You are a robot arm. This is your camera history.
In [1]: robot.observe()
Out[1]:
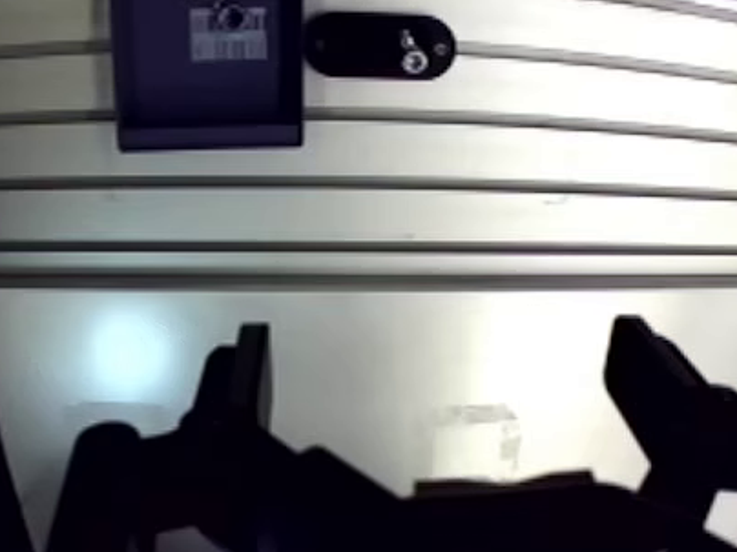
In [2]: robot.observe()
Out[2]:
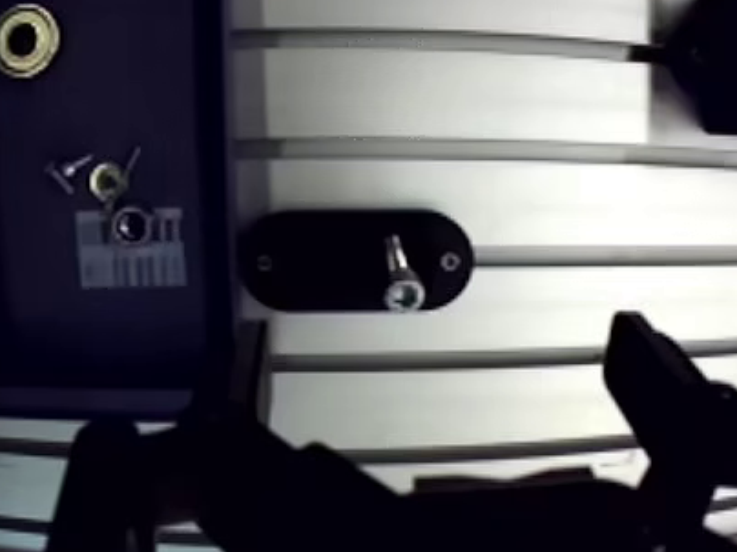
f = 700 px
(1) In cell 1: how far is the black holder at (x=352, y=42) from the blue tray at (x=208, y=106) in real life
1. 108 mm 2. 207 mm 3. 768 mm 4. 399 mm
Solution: 1
